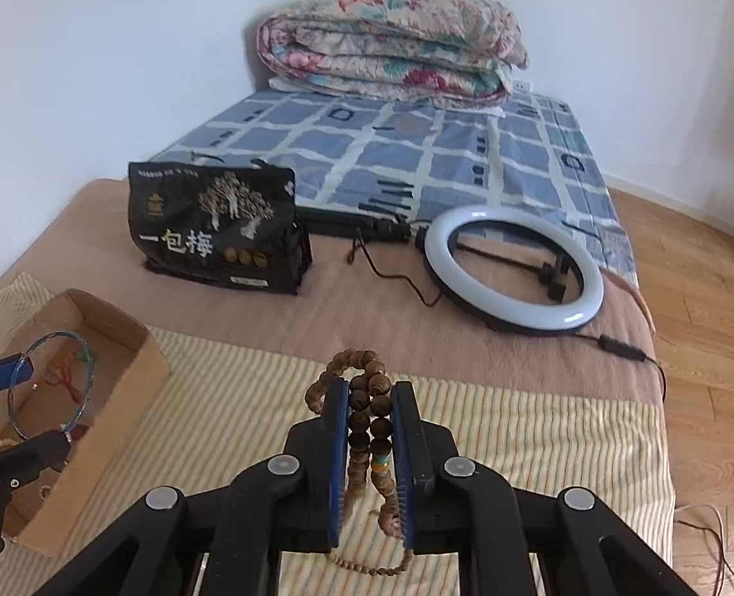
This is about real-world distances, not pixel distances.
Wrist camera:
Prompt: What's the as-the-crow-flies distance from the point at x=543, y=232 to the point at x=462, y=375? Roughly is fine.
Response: The distance is about 29 centimetres.

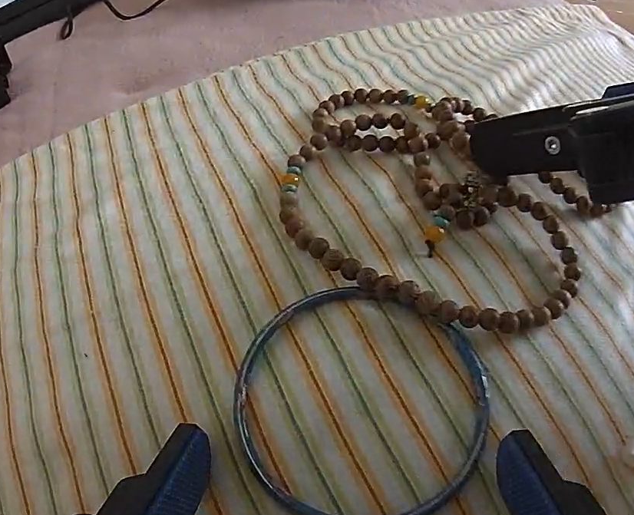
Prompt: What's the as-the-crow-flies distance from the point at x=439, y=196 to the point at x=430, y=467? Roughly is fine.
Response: The distance is about 9 centimetres.

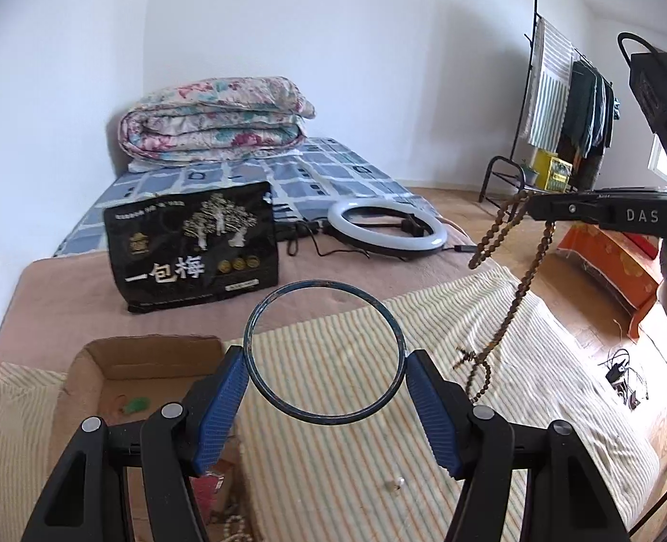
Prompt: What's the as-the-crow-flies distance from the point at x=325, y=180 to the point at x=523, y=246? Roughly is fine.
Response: The distance is about 124 centimetres.

